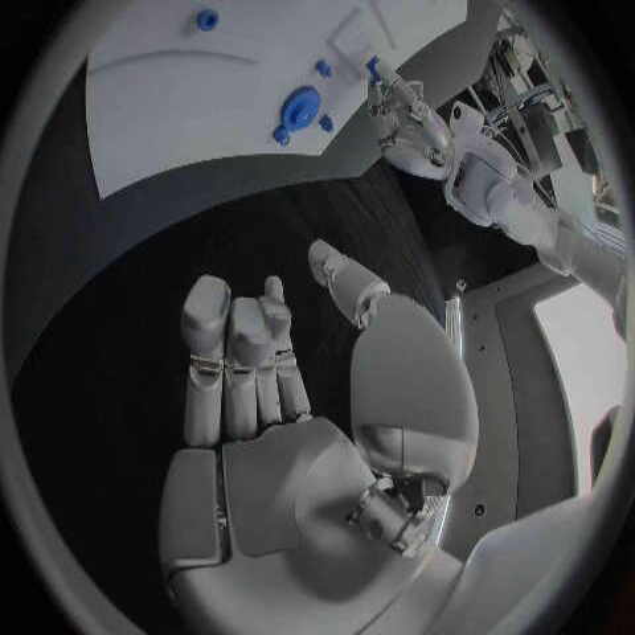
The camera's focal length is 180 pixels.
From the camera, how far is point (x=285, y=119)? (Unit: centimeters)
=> 17.9
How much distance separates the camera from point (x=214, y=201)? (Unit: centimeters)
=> 25.5
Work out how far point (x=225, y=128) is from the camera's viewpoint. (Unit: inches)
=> 5.7
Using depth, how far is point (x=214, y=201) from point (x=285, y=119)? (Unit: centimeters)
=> 15.9
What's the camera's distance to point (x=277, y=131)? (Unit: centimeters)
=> 19.6
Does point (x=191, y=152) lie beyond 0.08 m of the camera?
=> Yes
